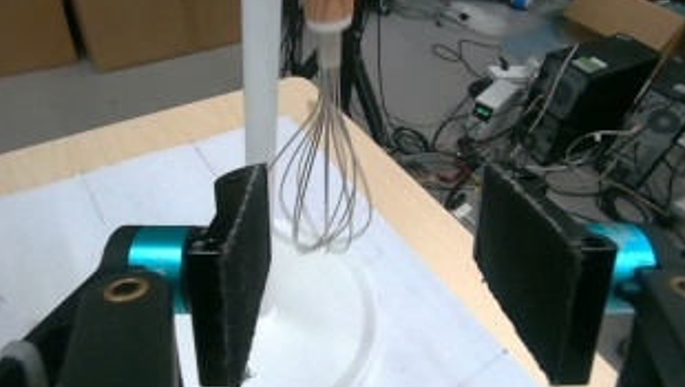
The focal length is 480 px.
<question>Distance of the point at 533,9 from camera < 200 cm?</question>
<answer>No.</answer>
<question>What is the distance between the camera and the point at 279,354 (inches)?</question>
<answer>15.5 in.</answer>
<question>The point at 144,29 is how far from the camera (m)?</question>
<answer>1.736 m.</answer>
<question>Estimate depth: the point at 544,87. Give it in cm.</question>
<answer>155.1 cm.</answer>
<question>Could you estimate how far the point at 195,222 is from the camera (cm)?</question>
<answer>49.2 cm.</answer>
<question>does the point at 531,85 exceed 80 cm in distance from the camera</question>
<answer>Yes.</answer>
